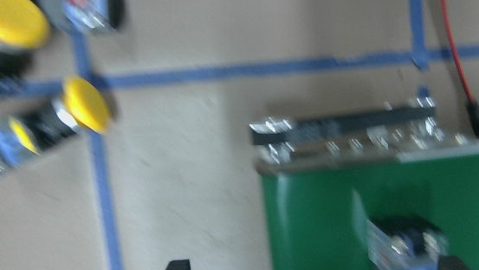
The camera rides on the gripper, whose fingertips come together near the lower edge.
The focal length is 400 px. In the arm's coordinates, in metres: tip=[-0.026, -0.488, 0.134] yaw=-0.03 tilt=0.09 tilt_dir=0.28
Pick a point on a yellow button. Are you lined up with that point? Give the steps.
Yellow button: at (23, 24)
Going straight down, the gripper lands at: (292, 214)
Error right in the picture ~ -0.150 m
Error up in the picture ~ 0.110 m
Picture right, in the arm's axes = (cos(yaw), sin(yaw)) = (cos(-0.03), sin(-0.03)) = (1.000, -0.030)
Picture up, in the arm's axes = (-sin(yaw), cos(yaw)) = (0.030, 1.000)
Move = error right * picture right + error up * picture up = -0.150 * (1.000, -0.030) + 0.110 * (0.030, 1.000) = (-0.147, 0.115) m
Target = tip + move = (-0.026, -0.488) + (-0.147, 0.115) = (-0.173, -0.373) m
Length of the move = sqrt((-0.147)**2 + 0.115**2) = 0.187 m
Lined up (within 0.02 m)? 0.187 >= 0.02, so no
